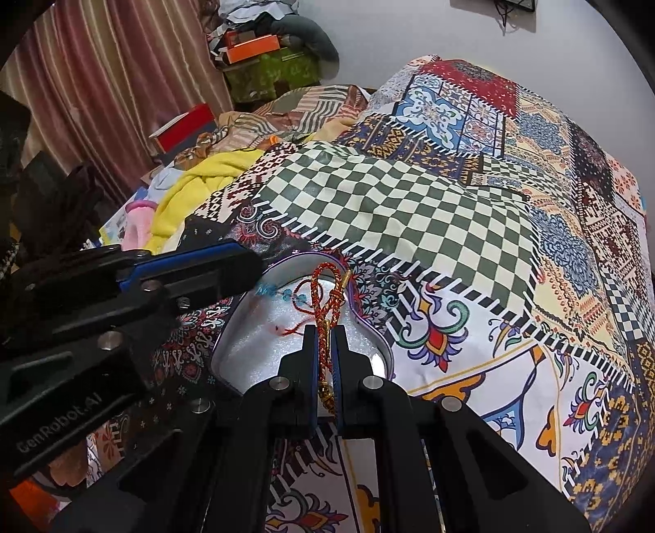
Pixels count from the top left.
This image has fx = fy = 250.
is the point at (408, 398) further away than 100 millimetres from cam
No
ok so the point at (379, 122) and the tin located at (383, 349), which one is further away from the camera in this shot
The point at (379, 122)
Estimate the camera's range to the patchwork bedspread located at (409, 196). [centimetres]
About 19.5 centimetres
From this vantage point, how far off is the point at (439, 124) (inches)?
About 14.0 inches
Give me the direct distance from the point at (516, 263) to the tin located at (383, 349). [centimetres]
About 11.8 centimetres
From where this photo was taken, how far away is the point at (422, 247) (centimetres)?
About 16.1 centimetres
